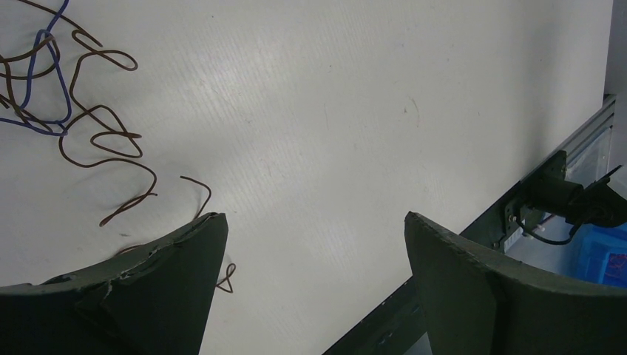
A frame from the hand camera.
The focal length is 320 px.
**Question:** Which of these is closer to the viewer: the point at (440, 151) or the point at (118, 77)? Use a full sentence.
**Answer:** Comparing how far the point at (440, 151) and the point at (118, 77) are from the camera, the nearer is the point at (118, 77).

**Question:** Depth comparison between the point at (8, 133) and the point at (337, 63): which is farther? Use a full sentence.
**Answer:** Between the point at (8, 133) and the point at (337, 63), the greater distance from the camera belongs to the point at (337, 63).

**Question:** closer one? the point at (602, 261) / the point at (228, 334)
Use a full sentence.
**Answer:** Checking the point at (602, 261) against the point at (228, 334), the one with less depth is the point at (228, 334).

**Question:** What's the camera depth reading for the point at (114, 97)? Use a full sentence.
**Answer:** The distance between the lens and the point at (114, 97) is 0.218 m.

**Question:** how far is it the point at (440, 151) to the point at (118, 77)
Use a full sentence.
**Answer:** The distance separating the point at (440, 151) and the point at (118, 77) is roughly 0.353 m.

